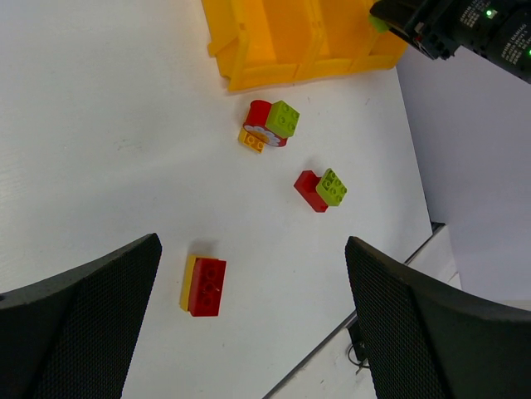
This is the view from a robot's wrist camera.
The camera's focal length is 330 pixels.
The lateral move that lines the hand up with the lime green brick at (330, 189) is 10cm to the right.
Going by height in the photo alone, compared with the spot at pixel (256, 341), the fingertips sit higher.
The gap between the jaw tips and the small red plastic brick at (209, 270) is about 24cm.
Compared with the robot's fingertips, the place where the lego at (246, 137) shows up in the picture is higher.
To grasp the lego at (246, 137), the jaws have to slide left.
